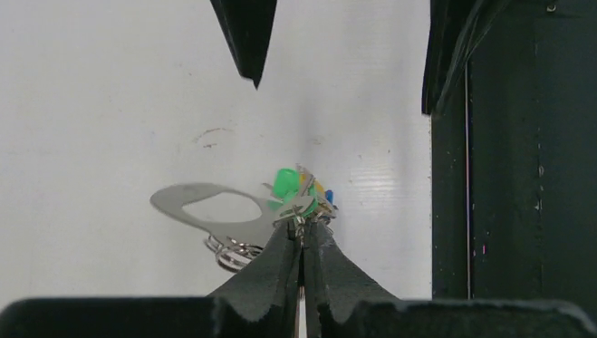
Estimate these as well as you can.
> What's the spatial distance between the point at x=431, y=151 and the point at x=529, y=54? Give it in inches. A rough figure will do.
It's about 5 inches.
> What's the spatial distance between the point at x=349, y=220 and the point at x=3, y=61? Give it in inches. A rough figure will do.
It's about 18 inches.
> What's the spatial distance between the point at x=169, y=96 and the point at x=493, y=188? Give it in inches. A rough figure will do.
It's about 14 inches.
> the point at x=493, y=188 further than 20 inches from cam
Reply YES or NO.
NO
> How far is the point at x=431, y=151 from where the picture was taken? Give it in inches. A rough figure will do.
It's 15 inches away.
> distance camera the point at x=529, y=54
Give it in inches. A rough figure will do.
15 inches, roughly.
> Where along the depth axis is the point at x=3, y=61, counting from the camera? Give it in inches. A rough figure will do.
It's roughly 19 inches from the lens.
